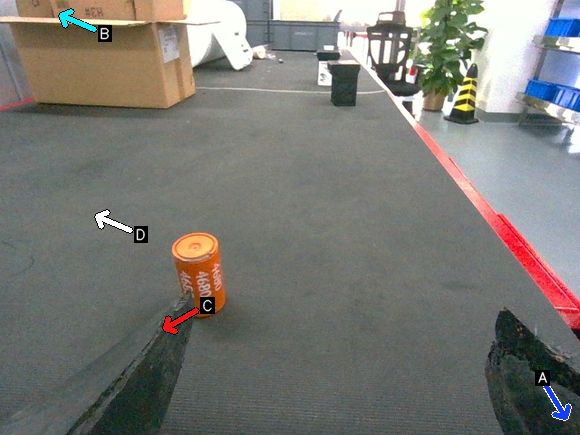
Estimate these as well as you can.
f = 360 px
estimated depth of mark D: 58 cm
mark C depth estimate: 9 cm
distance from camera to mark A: 7 cm
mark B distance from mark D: 87 cm
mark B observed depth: 108 cm
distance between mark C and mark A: 8 cm
